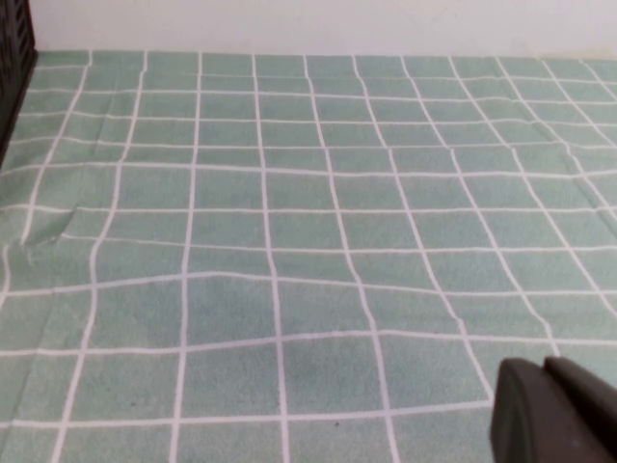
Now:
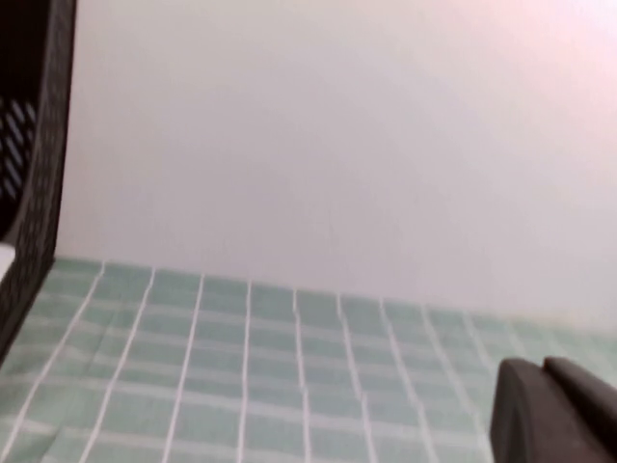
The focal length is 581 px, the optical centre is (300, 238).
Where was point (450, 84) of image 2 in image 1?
out of view
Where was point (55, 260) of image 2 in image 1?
[38, 54]
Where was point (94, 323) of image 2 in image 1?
[92, 111]
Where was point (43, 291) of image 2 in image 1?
[32, 87]
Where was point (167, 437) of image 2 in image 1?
[188, 207]
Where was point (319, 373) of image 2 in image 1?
[340, 133]
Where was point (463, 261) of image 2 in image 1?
out of view
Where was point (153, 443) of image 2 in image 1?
[174, 212]
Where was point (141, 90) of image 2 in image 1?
out of view
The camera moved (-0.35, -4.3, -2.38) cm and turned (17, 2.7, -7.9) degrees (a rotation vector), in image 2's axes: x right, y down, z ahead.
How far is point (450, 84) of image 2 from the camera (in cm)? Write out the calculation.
Same point in image 1: out of view, so can't triangulate
Depth by eye: about 44.2 cm
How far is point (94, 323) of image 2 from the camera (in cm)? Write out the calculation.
Same point in image 1: (92, 111)
Lens distortion: small
With the camera's turn undone = (92, 111) rotated by (-17, -2.7, 7.9) degrees = (74, 255)
Disparity in y = 255 - 323 = -68 px
Pixels from centre = 255 - 238 = 17 px
Depth = (focal length * move down - pixels from centre * move ahead) / disparity = (581 * (-4.3) - 17 * (-2.38)) / (-68) = (-2498.3 - (-40.46)) / (-68) = -2457.84 / (-68) = 36.1 cm
